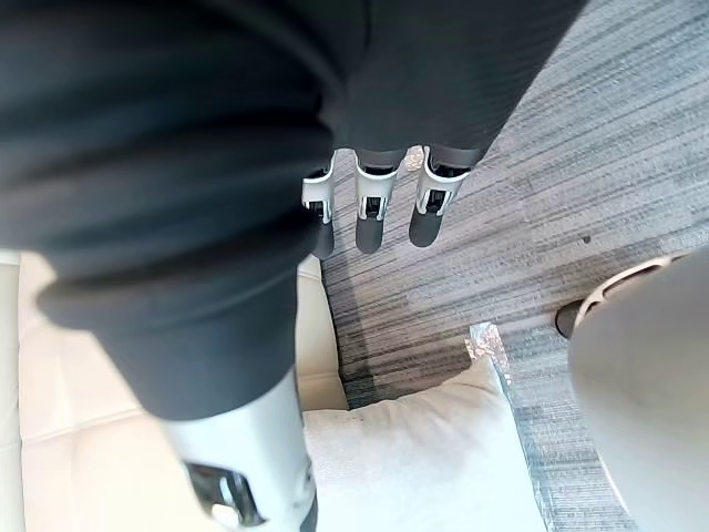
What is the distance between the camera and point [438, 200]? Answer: Roughly 15.1 cm.
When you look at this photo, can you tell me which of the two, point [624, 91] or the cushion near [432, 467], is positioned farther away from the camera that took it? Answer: Point [624, 91].
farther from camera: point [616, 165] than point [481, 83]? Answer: Yes.
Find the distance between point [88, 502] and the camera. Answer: Roughly 44.7 cm.
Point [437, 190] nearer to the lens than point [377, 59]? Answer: No.
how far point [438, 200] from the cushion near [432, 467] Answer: Roughly 37.1 cm.
